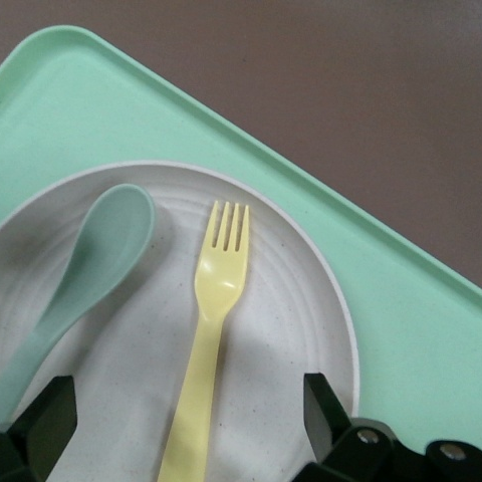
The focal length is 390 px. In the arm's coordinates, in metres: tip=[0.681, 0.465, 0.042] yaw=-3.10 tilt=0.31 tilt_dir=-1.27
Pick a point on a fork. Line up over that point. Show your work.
Fork: at (221, 268)
Where the gripper would land: (199, 373)
Offset right in the image ≈ 0.012 m
Offset up in the image ≈ 0.053 m
Image right, in the arm's axes = (cos(yaw), sin(yaw)) = (cos(-3.10), sin(-3.10)) = (-0.999, -0.042)
Image up, in the arm's axes = (-sin(yaw), cos(yaw)) = (0.042, -0.999)
Move = offset right * image right + offset up * image up = 0.012 * (-0.999, -0.042) + 0.053 * (0.042, -0.999) = (-0.010, -0.053) m
New position = tip + move = (0.681, 0.465) + (-0.010, -0.053) = (0.671, 0.412) m
Distance to move = sqrt((-0.010)^2 + (-0.053)^2) = 0.054 m
Lined up to begin with (within 0.02 m)? 0.054 >= 0.02, so no
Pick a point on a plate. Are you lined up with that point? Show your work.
Plate: at (288, 330)
Where the gripper would land: (199, 373)
Offset right in the image ≈ 0.046 m
Offset up in the image ≈ 0.020 m
Image right, in the arm's axes = (cos(yaw), sin(yaw)) = (cos(-3.10), sin(-3.10)) = (-0.999, -0.042)
Image up, in the arm's axes = (-sin(yaw), cos(yaw)) = (0.042, -0.999)
Move = offset right * image right + offset up * image up = 0.046 * (-0.999, -0.042) + 0.020 * (0.042, -0.999) = (-0.045, -0.022) m
New position = tip + move = (0.681, 0.465) + (-0.045, -0.022) = (0.636, 0.443) m
Distance to move = sqrt((-0.045)^2 + (-0.022)^2) = 0.050 m
Lined up (within 0.02 m)? 0.050 >= 0.02, so no
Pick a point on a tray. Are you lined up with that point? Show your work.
Tray: at (69, 105)
Where the gripper would land: (199, 373)
Offset right in the image ≈ -0.079 m
Offset up in the image ≈ 0.154 m
Image right, in the arm's axes = (cos(yaw), sin(yaw)) = (cos(-3.10), sin(-3.10)) = (-0.999, -0.042)
Image up, in the arm's axes = (-sin(yaw), cos(yaw)) = (0.042, -0.999)
Move = offset right * image right + offset up * image up = -0.079 * (-0.999, -0.042) + 0.154 * (0.042, -0.999) = (0.085, -0.151) m
New position = tip + move = (0.681, 0.465) + (0.085, -0.151) = (0.766, 0.314) m
Distance to move = sqrt(0.085^2 + (-0.151)^2) = 0.173 m
Lined up (within 0.02 m)? 0.173 >= 0.02, so no
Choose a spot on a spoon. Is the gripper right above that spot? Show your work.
Spoon: at (116, 228)
Where the gripper would land: (199, 373)
Offset right in the image ≈ -0.040 m
Offset up in the image ≈ 0.073 m
Image right, in the arm's axes = (cos(yaw), sin(yaw)) = (cos(-3.10), sin(-3.10)) = (-0.999, -0.042)
Image up, in the arm's axes = (-sin(yaw), cos(yaw)) = (0.042, -0.999)
Move = offset right * image right + offset up * image up = -0.040 * (-0.999, -0.042) + 0.073 * (0.042, -0.999) = (0.043, -0.071) m
New position = tip + move = (0.681, 0.465) + (0.043, -0.071) = (0.724, 0.394) m
Distance to move = sqrt(0.043^2 + (-0.071)^2) = 0.083 m
Lined up (within 0.02 m)? 0.083 >= 0.02, so no
